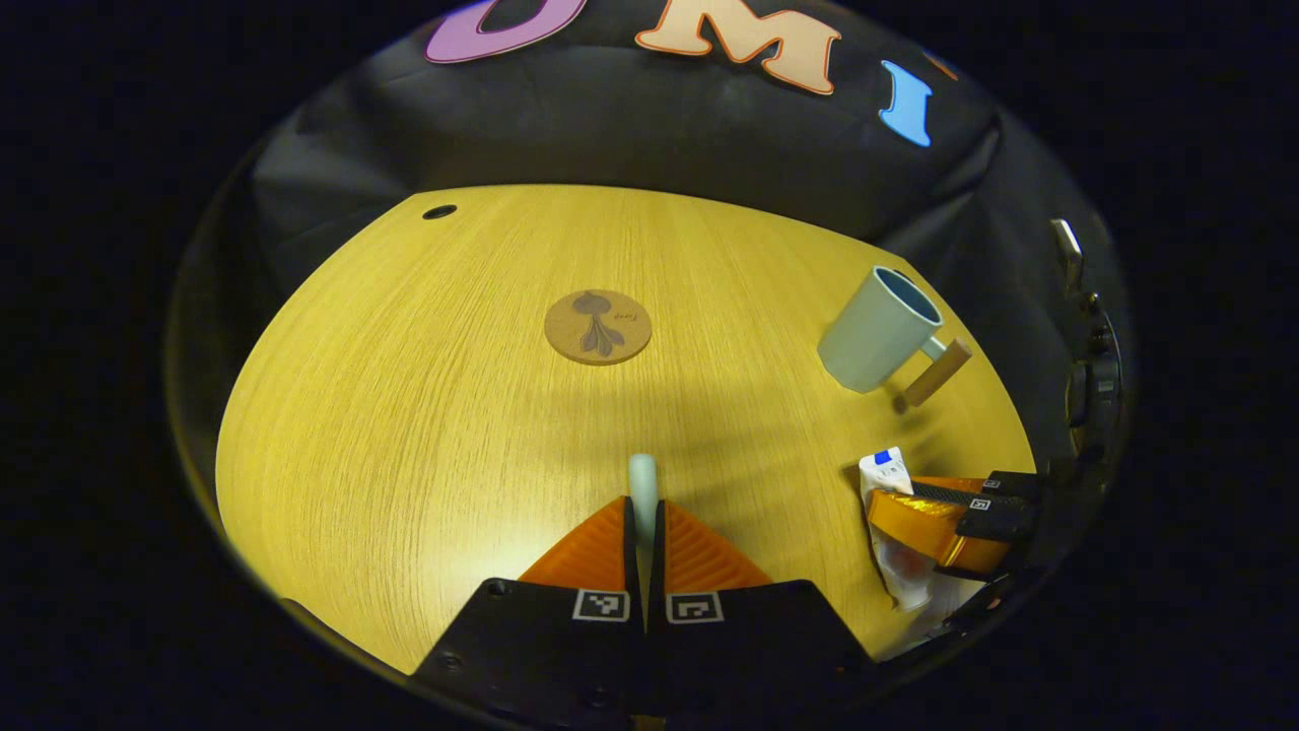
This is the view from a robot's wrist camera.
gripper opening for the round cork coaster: 7.8 cm.
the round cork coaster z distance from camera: 23.8 cm.
